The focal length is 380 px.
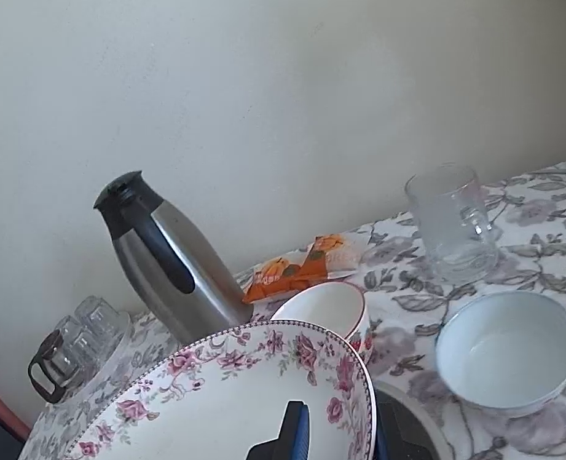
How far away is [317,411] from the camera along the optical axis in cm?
14.7

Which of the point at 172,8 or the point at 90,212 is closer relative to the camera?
the point at 172,8

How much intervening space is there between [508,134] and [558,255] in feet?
0.933

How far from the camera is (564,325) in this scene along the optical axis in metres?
0.221

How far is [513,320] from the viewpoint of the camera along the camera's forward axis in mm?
265

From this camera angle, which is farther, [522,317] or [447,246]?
[447,246]

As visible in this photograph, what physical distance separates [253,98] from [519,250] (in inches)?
17.77

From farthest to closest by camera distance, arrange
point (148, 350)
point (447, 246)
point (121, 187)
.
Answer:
point (148, 350) → point (121, 187) → point (447, 246)

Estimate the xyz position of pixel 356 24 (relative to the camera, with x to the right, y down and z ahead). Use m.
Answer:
(0.098, -0.323, 0.515)

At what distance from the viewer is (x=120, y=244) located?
0.477m

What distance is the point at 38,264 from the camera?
83.2 centimetres

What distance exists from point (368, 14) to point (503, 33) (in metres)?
0.211

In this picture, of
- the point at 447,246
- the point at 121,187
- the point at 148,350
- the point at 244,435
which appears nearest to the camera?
the point at 244,435

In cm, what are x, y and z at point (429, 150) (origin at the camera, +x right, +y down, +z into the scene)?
(23.3, -13.9, 58.3)

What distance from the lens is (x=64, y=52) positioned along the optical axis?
594 mm

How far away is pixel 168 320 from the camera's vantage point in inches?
20.00

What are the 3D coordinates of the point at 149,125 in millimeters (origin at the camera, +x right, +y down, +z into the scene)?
(-241, -197, 639)

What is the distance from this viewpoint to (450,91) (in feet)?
1.752

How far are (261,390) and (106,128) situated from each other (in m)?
0.642

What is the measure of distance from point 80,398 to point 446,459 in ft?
2.341

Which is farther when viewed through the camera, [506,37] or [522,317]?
[506,37]

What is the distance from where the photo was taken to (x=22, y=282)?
873 mm

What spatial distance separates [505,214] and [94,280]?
849 mm
